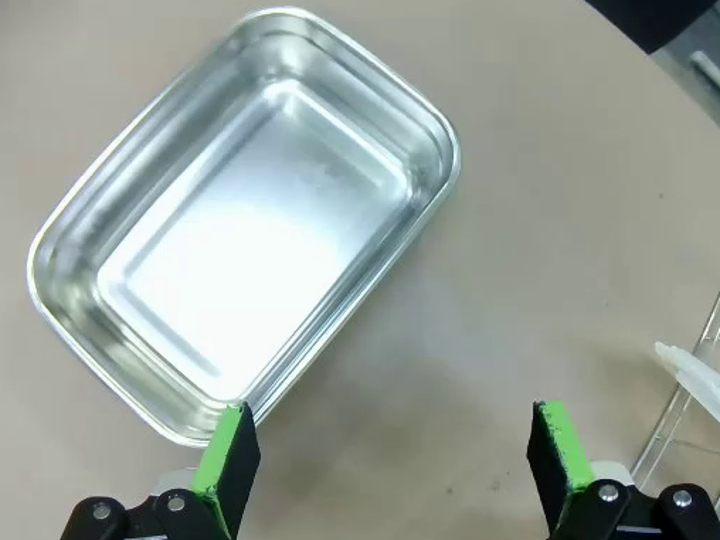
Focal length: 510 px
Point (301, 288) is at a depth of 10.2 inches.
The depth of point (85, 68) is 10.4 inches.
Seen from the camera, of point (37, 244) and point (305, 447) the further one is point (305, 447).
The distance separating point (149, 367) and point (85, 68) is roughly 7.2 inches.
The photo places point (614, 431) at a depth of 10.5 inches.
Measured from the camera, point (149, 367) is 9.7 inches away.
